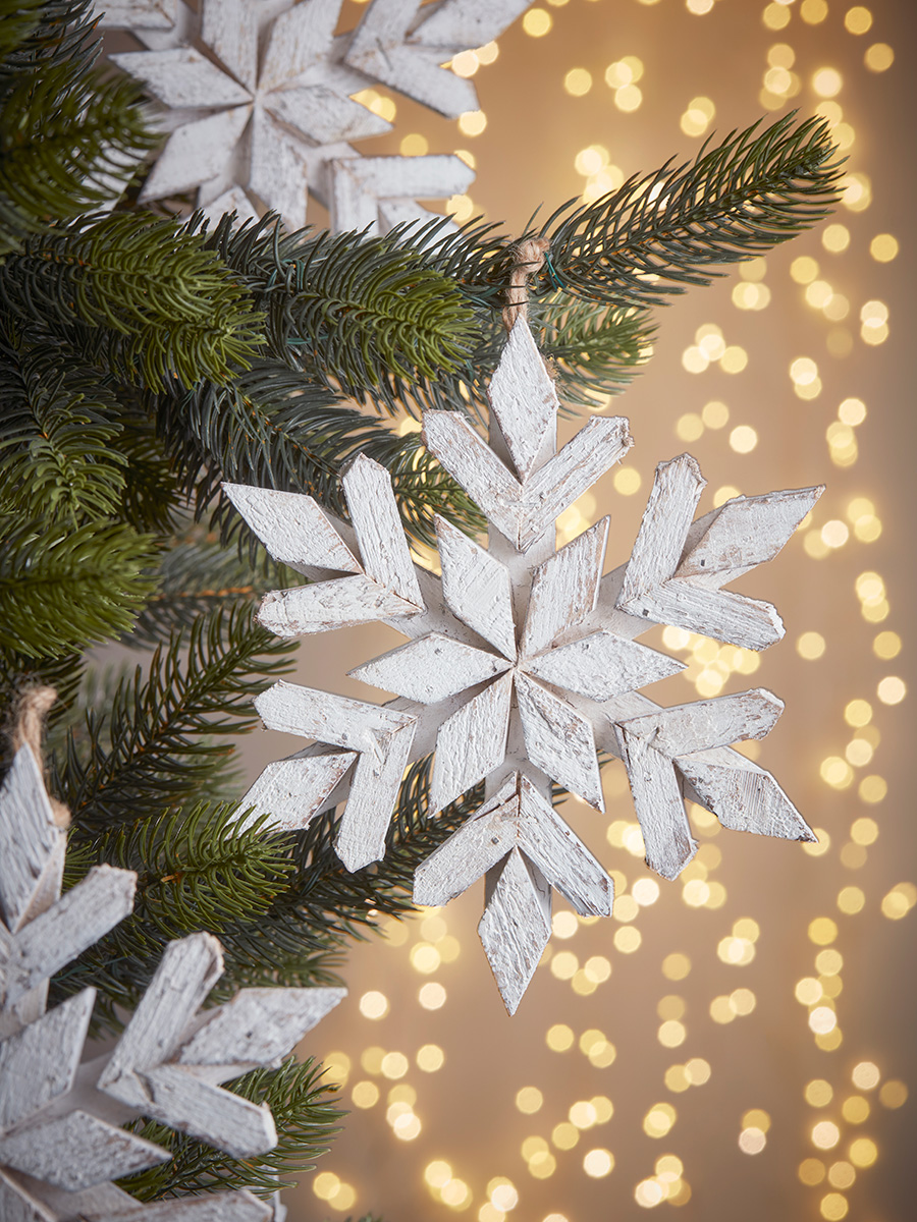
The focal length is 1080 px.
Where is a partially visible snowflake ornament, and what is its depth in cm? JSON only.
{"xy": [522, 664], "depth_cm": 27.7}
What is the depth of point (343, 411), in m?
0.314
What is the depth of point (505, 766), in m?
0.287
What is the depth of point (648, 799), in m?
0.276
